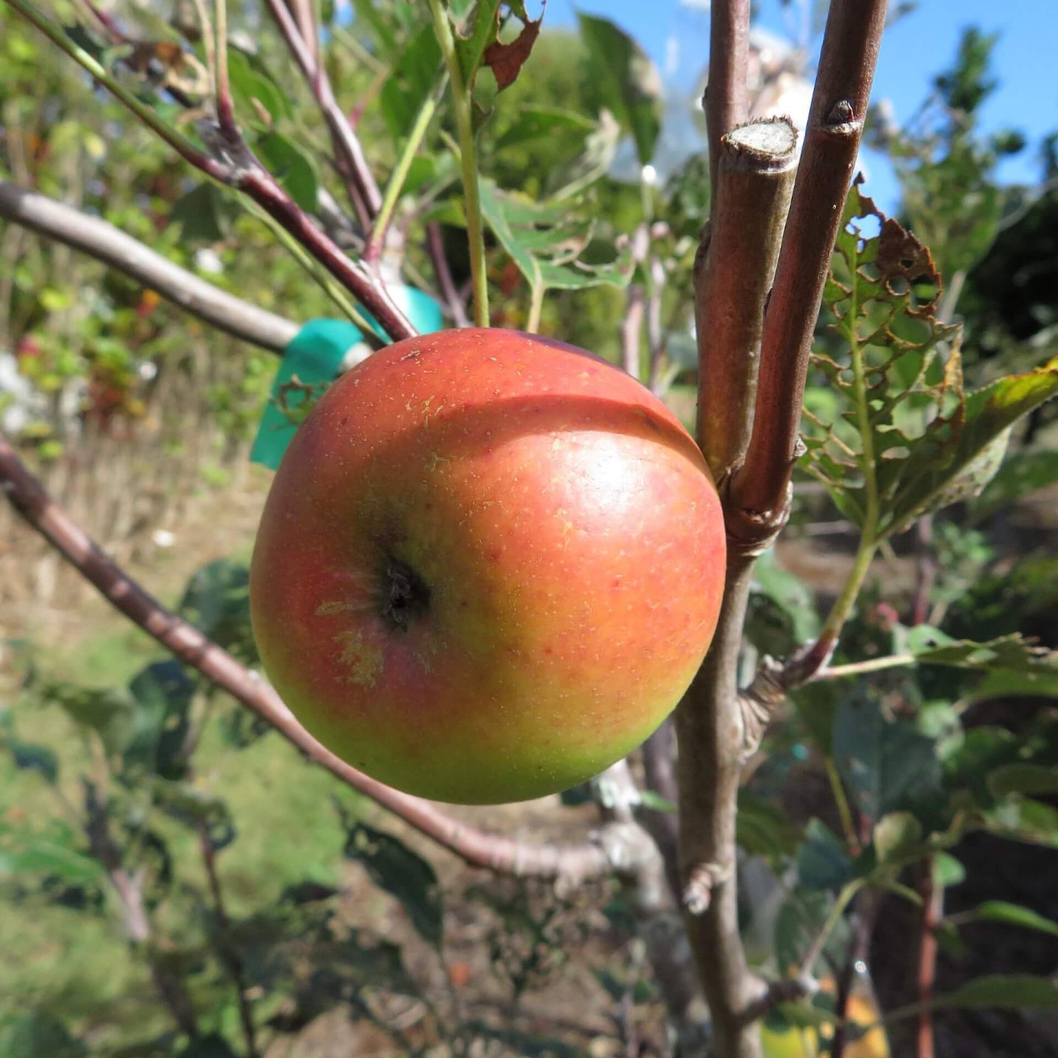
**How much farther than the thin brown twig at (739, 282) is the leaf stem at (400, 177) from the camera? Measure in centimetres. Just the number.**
6.0

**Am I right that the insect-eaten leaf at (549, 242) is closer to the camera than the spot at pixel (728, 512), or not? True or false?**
False.

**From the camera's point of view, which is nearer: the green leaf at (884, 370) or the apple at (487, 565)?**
apple

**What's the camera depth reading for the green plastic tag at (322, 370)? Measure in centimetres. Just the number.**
24.3

